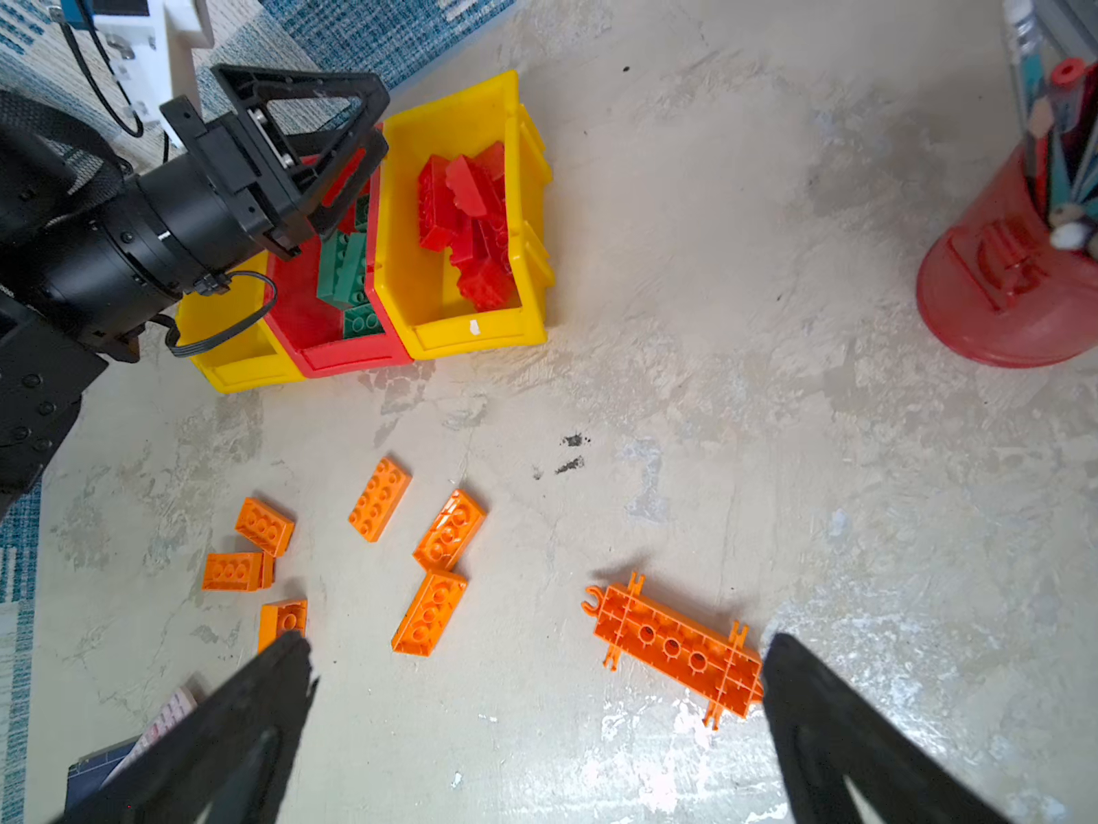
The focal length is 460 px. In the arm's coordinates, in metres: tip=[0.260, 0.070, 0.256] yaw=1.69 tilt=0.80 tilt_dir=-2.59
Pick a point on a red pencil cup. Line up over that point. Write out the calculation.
Red pencil cup: pixel (1022, 304)
Where the gripper would land: (677, 573)
Error right in the image ≈ 0.167 m
Error up in the image ≈ 0.117 m
Image right, in the arm's axes = (cos(yaw), sin(yaw)) = (cos(1.69), sin(1.69)) = (-0.119, 0.993)
Image up, in the arm's axes = (-sin(yaw), cos(yaw)) = (-0.993, -0.119)
Move = error right × image right + error up × image up = 0.167 × (-0.119, 0.993) + 0.117 × (-0.993, -0.119) = (-0.136, 0.152) m
Target = tip + move = (0.260, 0.070) + (-0.136, 0.152) = (0.124, 0.222) m
Distance to move = √((-0.136)² + 0.152²) = 0.204 m
Lined up before moving (within 0.02 m)? 0.204 ≥ 0.02, so no
